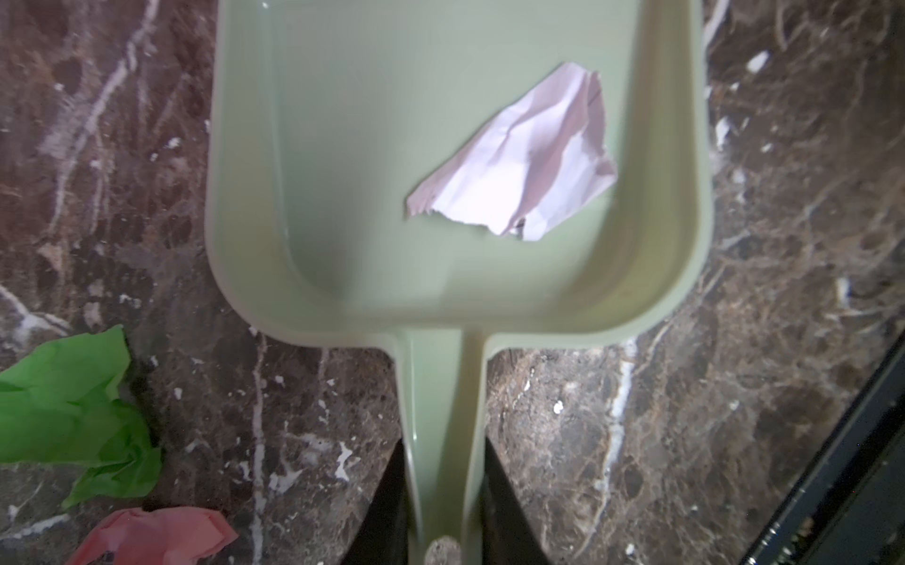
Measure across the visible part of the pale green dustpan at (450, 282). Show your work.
Actual size ≈ 10.8 cm
Opposite edges: (218, 282), (692, 282)
Size in pixels = 692 - 218 = 474 px
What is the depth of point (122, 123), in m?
0.152
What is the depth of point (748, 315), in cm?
12.6
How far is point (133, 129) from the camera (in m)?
0.152
